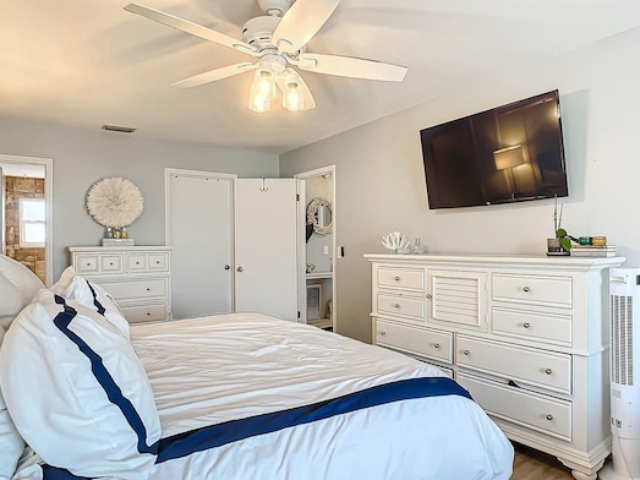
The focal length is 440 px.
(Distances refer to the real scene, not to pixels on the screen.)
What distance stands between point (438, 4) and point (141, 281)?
369cm

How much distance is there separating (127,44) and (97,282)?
245 centimetres

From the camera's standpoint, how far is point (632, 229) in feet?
7.64

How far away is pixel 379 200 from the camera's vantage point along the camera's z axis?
4091 mm

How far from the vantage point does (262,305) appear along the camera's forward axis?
524 cm

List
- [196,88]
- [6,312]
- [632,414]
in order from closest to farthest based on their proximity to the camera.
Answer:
1. [6,312]
2. [632,414]
3. [196,88]

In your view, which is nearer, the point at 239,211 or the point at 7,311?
the point at 7,311

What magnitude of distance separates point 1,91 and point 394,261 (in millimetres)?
3182

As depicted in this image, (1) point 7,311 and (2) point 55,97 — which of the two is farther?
(2) point 55,97

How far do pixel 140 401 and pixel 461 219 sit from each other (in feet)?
8.95

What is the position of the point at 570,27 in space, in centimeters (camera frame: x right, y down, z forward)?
(138, -117, 233)

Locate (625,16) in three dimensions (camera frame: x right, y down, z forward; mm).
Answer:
(1606, -1172, 2206)

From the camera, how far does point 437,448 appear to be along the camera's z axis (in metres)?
1.38

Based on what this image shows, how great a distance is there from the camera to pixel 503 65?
2.85 meters

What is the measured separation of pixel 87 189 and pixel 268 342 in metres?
3.31

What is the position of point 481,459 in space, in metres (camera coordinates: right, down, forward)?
(0.56, 0.76, 1.48)

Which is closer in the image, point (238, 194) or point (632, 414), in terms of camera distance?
point (632, 414)

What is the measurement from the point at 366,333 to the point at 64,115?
3.41 meters

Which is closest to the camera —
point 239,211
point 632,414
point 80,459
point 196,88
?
point 80,459

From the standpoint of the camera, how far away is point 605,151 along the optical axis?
96.3 inches

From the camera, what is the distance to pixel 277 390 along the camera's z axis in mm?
1500

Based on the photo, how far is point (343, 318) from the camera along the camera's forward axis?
4.56 m

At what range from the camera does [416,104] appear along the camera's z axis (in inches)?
143
